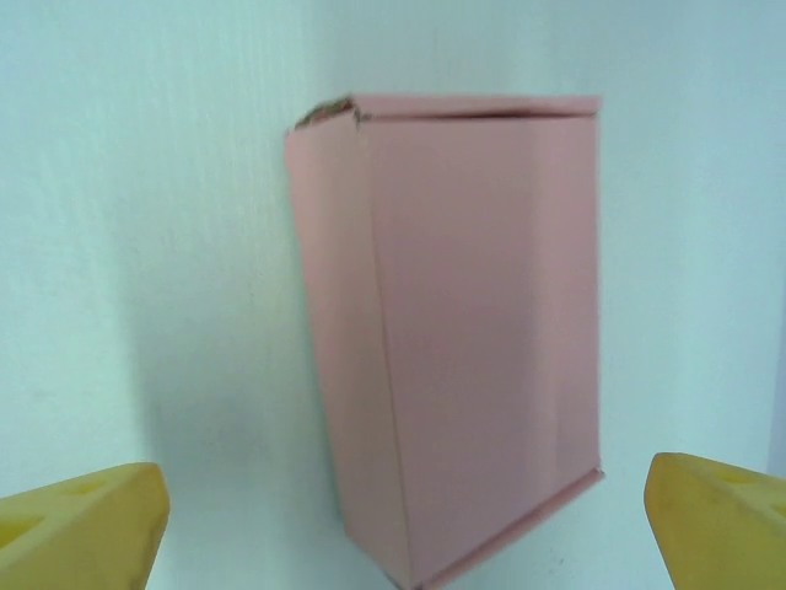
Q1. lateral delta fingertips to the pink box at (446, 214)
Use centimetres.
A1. 1.2 centimetres to the right, approximately.

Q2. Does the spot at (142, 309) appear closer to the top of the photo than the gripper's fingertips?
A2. Yes.

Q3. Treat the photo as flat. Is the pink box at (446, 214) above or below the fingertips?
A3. In the photo, the pink box at (446, 214) is above the fingertips.

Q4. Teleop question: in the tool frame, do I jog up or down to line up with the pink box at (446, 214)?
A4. It's up in the gripper's frame.

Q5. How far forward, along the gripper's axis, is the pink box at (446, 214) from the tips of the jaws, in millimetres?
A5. Around 53 millimetres forward.

